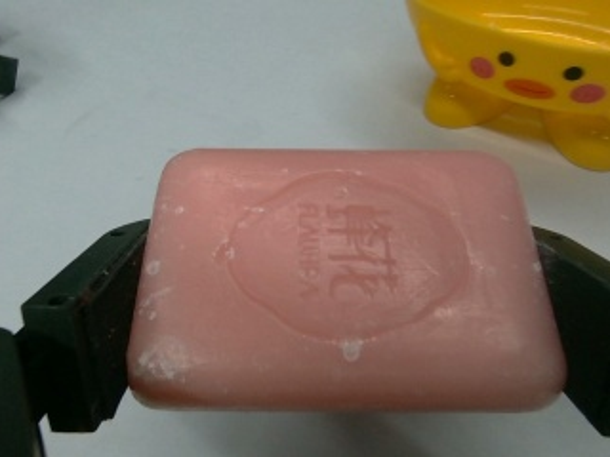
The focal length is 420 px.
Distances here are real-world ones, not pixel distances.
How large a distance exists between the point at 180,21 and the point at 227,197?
25.4 cm

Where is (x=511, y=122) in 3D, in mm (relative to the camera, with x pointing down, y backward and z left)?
(-49, -191, -95)

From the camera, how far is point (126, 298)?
0.076 meters

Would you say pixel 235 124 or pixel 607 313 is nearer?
pixel 607 313

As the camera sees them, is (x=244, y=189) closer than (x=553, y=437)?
Yes

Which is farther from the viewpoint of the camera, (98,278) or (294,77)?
(294,77)

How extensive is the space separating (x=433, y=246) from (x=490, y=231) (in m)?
0.012

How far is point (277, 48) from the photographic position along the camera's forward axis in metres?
0.248

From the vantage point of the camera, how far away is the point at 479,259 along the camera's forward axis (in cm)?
7.4

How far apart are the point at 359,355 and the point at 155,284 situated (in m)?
0.037

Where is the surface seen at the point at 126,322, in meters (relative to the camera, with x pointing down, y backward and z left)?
(0.017, -0.076, 0.033)

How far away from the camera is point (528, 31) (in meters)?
0.182

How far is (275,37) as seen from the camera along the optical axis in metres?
0.255

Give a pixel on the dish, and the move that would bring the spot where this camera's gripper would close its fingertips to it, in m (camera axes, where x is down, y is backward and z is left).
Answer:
[559, 65], offset (-0.060, -0.023, -0.077)

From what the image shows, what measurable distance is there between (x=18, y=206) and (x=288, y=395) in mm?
201

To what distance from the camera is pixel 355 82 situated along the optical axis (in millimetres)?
221

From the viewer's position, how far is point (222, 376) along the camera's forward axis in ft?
0.213

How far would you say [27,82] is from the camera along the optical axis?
0.871 feet
